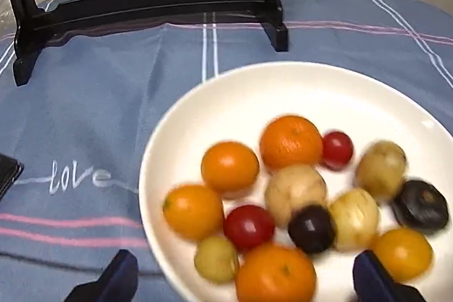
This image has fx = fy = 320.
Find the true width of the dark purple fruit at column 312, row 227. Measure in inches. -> ~1.0 inches.
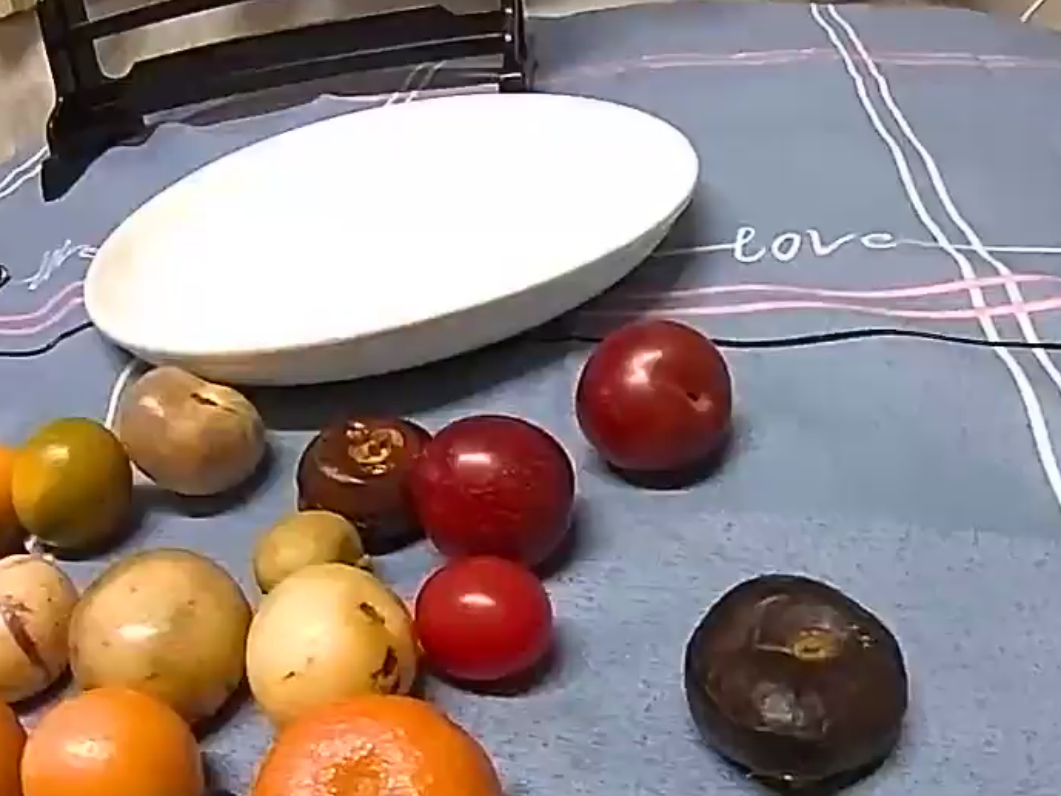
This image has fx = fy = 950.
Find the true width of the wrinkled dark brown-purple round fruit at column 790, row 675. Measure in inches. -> ~1.8 inches.
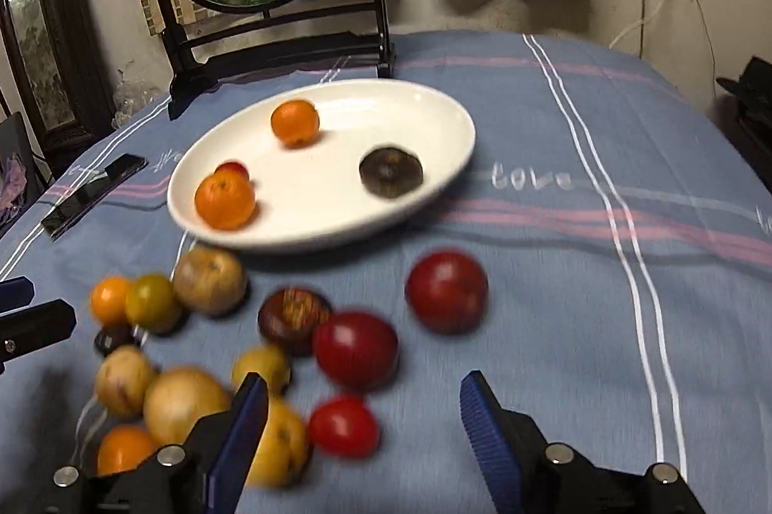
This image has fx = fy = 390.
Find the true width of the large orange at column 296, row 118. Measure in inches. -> ~1.6 inches.
